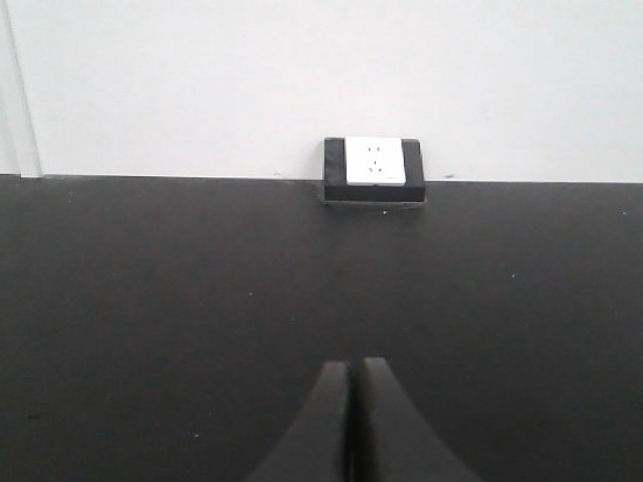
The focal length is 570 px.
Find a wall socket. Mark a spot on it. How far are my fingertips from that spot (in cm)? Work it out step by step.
Where the fingertips would meet: pixel (354, 397), depth ~ 12.0 cm
Wall socket: pixel (375, 162), depth ~ 83.8 cm
Forward = object depth - fingertip depth = 83.8 - 12.0 = 71.8 cm
Right of the fingertips ~ 3.1 cm
Down from the fingertips ~ -16.4 cm
Distance = sqrt(forward**2 + right**2 + down**2) = sqrt(71.8**2 + 3.1**2 + (-16.4)**2) = 73.7 cm
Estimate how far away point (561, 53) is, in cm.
84.0
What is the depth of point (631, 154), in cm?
92.7
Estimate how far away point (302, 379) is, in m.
0.483
